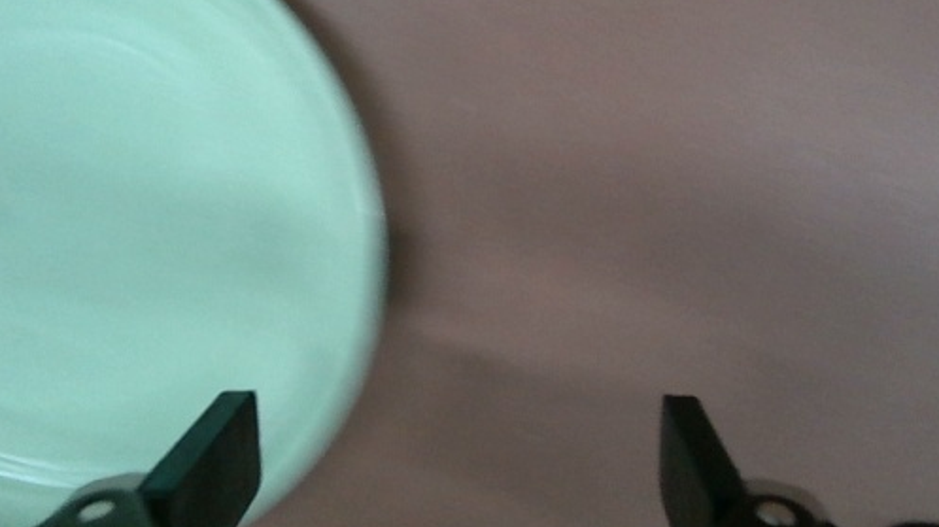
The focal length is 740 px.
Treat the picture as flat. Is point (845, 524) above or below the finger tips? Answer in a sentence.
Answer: Point (845, 524) appears below the finger tips in the picture.
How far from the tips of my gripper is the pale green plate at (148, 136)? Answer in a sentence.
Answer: The pale green plate at (148, 136) sits 127 mm from the gripper's fingertips.
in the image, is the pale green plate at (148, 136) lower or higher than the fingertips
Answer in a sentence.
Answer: The pale green plate at (148, 136) is higher in the image.
